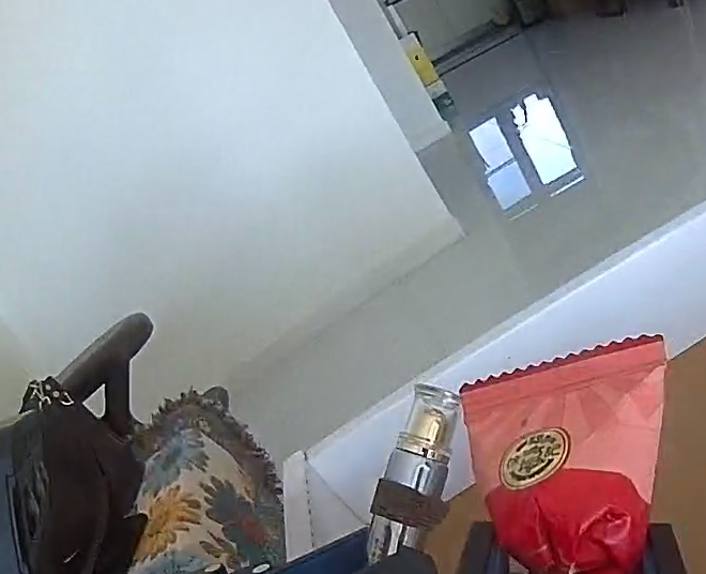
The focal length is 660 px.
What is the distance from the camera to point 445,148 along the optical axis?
3.392 meters

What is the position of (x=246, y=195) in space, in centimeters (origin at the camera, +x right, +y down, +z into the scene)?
(-36.5, -30.4, 217.6)

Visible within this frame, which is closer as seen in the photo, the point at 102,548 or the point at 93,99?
the point at 102,548

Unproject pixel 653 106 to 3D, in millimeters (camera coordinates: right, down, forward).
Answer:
(1180, -776, 2435)

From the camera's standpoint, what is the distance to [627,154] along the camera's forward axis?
2.166 meters

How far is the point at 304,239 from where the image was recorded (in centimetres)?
225.0

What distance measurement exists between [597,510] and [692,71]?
2990mm

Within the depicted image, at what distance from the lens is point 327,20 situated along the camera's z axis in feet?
6.629

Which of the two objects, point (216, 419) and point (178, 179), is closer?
point (216, 419)

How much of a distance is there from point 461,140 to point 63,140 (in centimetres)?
201.7

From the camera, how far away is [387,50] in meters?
3.375

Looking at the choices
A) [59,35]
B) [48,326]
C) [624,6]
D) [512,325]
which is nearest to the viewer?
[512,325]

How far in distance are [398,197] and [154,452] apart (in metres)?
1.366

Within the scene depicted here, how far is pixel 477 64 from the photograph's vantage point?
4.805 meters

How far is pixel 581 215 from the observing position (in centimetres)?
197.5

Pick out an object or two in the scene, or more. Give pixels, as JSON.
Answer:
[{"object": "tube", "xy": [417, 470]}]

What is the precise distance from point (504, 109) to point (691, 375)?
3228mm

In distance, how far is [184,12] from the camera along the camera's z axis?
1.960 meters
